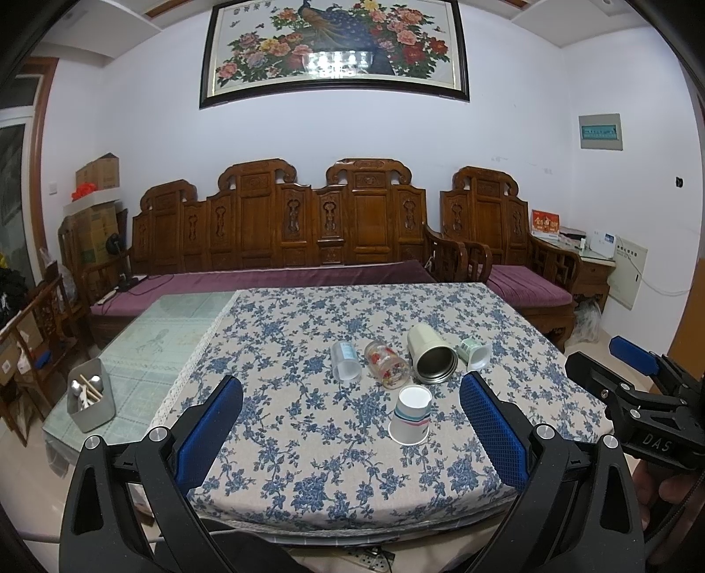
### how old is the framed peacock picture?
Can't tell from the photo.

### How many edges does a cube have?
A cube has 12 edges.

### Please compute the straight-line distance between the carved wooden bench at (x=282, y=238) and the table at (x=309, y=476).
Straight line: 145 cm.

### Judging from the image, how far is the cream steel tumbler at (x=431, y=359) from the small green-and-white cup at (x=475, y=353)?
Straight line: 10 cm.

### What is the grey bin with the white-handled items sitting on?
It's on the pale green cloth at the left side of the table.

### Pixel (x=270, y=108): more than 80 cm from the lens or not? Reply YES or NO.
YES

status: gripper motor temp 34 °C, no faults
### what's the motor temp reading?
34 °C

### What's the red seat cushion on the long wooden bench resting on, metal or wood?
The cushion is purple rather than red, and it rests on wood.

